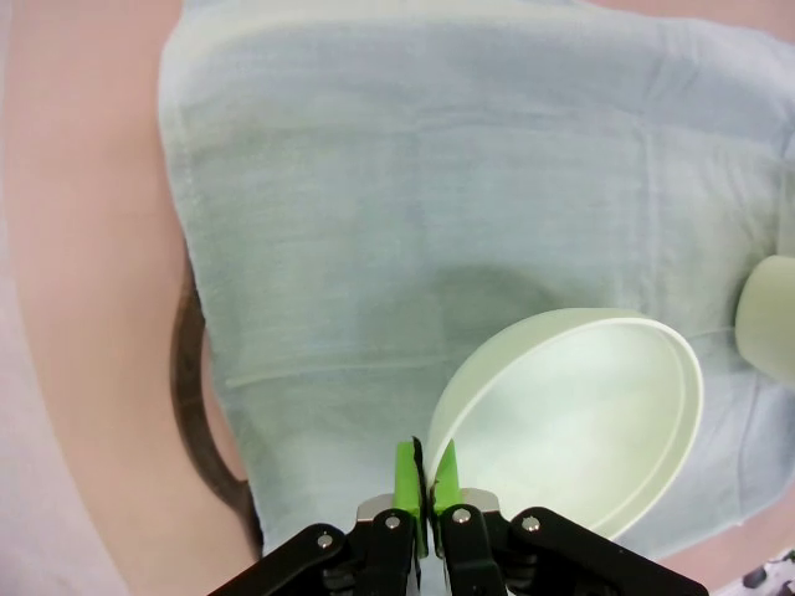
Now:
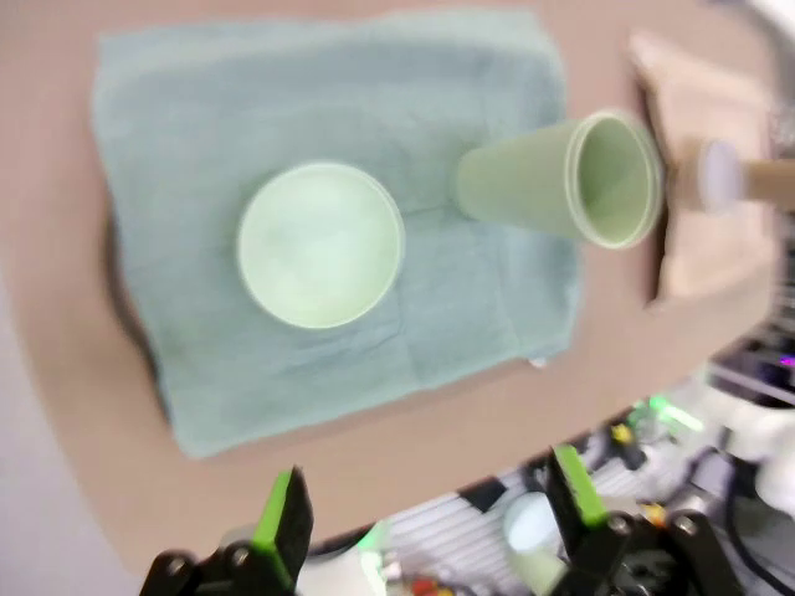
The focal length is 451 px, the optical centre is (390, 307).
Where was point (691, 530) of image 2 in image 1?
on the gripper
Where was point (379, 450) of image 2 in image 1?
out of view
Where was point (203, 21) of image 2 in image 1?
out of view
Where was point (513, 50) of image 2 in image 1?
out of view
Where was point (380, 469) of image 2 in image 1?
out of view
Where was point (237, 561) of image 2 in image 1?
on the gripper
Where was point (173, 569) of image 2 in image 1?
on the gripper
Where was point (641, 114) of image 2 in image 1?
out of view
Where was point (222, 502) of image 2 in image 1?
out of view
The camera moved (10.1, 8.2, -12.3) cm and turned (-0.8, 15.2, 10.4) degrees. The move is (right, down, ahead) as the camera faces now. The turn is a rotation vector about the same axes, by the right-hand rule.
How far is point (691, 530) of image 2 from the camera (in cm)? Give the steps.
In image 1: it moves with the camera, so can't triangulate
Estimated depth ≈ 7.8 cm
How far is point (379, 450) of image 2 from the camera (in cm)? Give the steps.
In image 1: out of view, so can't triangulate
Estimated depth ≈ 44.1 cm
